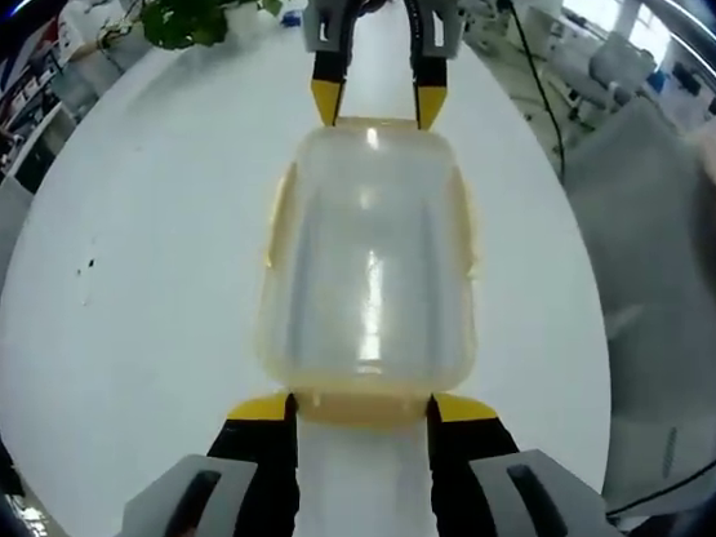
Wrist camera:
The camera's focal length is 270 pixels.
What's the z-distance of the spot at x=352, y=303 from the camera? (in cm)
18.4

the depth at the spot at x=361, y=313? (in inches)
7.1

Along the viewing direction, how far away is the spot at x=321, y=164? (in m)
0.230

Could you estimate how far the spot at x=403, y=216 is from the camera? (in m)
0.211

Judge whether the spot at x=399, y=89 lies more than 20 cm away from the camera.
yes

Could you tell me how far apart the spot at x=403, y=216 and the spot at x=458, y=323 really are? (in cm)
9.2

